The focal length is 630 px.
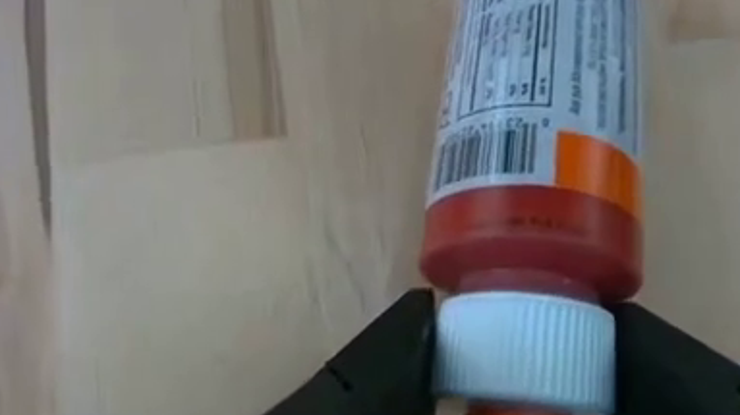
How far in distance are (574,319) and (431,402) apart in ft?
0.077

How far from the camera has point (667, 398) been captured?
0.072 metres

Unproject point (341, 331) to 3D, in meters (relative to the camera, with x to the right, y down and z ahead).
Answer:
(-0.005, 0.023, 0.117)

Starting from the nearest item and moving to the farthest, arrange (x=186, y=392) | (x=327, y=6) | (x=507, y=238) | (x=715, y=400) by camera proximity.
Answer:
(x=715, y=400) → (x=507, y=238) → (x=186, y=392) → (x=327, y=6)

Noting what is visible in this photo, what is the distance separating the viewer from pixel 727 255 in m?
0.122

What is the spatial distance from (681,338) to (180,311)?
0.085 meters

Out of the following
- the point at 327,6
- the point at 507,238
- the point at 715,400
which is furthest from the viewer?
the point at 327,6

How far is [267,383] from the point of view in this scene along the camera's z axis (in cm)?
11.4

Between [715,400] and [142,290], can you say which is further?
[142,290]

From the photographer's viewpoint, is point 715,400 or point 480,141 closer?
point 715,400

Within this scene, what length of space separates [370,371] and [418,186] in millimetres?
57

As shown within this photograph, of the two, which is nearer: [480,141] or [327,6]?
[480,141]

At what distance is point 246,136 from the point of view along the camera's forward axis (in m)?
0.128

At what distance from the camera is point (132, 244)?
12.2cm

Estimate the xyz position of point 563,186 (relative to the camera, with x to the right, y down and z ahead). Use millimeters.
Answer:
(28, -3, 87)

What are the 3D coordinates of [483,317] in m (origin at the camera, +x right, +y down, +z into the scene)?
(0.016, 0.015, 0.085)

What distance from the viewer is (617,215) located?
89mm

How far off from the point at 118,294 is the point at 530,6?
0.087 meters

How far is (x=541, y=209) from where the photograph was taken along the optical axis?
0.087m

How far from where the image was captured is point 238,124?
0.129m

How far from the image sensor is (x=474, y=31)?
4.12 inches

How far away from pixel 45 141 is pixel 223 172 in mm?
33
